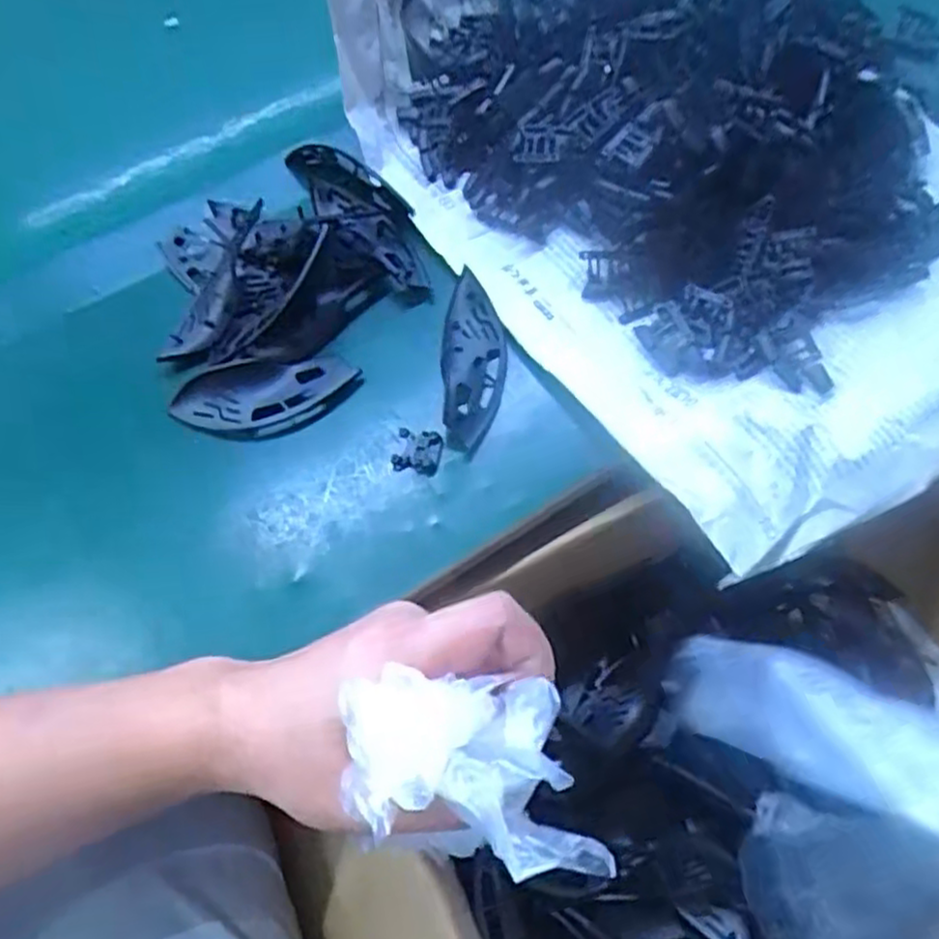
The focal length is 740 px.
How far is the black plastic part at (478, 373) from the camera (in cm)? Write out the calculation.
Edges: (468, 268), (468, 457)
Real span ≈ 10.4 cm
Span in pixels = 457 - 268 = 189 px
Distance = focal length * real span / span in pixels = 740 * 10.4 / 189 = 40.7 cm
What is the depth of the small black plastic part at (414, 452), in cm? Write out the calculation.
Edges: (391, 455), (439, 463)
Real span ≈ 2.6 cm
Span in pixels = sqrt((439 - 391)^2 + (463 - 455)^2) = 49 px
Distance = focal length * real span / span in pixels = 740 * 2.6 / 49 = 39.3 cm
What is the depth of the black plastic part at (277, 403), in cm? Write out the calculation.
Edges: (169, 405), (353, 392)
Real span ≈ 10.0 cm
Span in pixels = sqrt((353 - 169)^2 + (405 - 392)^2) = 184 px
Distance = focal length * real span / span in pixels = 740 * 10.0 / 184 = 40.2 cm
